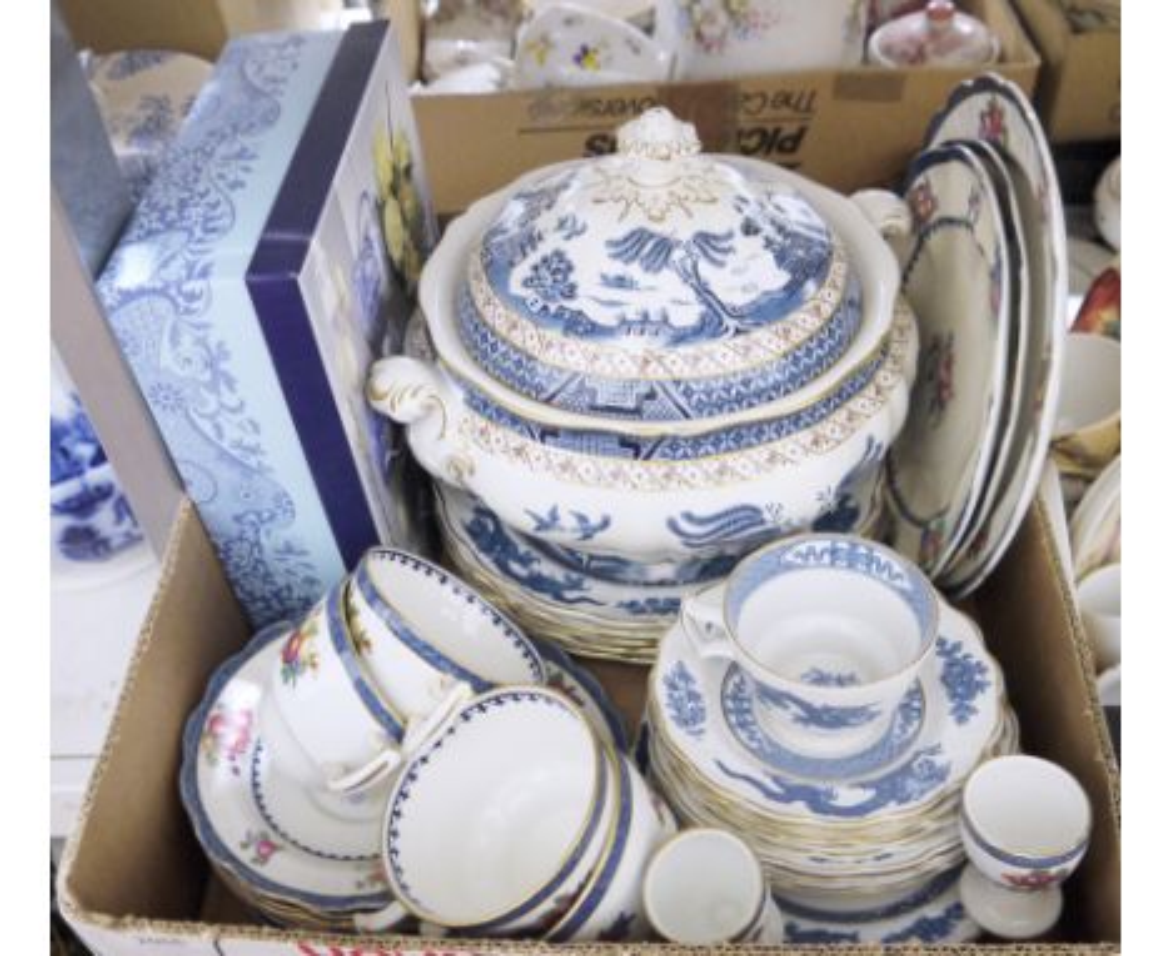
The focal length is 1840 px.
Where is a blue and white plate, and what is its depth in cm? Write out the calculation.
Position in the image: (854, 782)
Endpoints: (669, 742), (999, 729)
Size in the image = sqrt((999 - 669)**2 + (742 - 729)**2) = 330 px
Physical size ~ 14.8 cm
Depth = focal length * physical size / size in the image = 1840 * 14.8 / 330 = 82.5 cm
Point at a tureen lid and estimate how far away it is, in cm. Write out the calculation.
Position in the image: (656, 284)
Endpoints: (466, 289), (851, 284)
Size in the image = sqrt((851 - 466)**2 + (289 - 284)**2) = 385 px
Physical size ~ 18.0 cm
Depth = focal length * physical size / size in the image = 1840 * 18.0 / 385 = 86.0 cm
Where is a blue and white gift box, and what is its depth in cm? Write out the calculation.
Position in the image: (268, 314)
Endpoints: (263, 624), (273, 38)
Size in the image = sqrt((273 - 263)**2 + (624 - 38)**2) = 586 px
Physical size ~ 27.6 cm
Depth = focal length * physical size / size in the image = 1840 * 27.6 / 586 = 86.7 cm
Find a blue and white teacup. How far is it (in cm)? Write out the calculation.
Position in the image: (821, 636)
Endpoints: (684, 601), (922, 664)
Size in the image = sqrt((922 - 684)**2 + (664 - 601)**2) = 246 px
Physical size ~ 11.2 cm
Depth = focal length * physical size / size in the image = 1840 * 11.2 / 246 = 83.8 cm
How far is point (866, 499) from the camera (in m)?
0.967
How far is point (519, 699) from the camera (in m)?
0.821
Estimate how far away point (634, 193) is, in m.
0.868
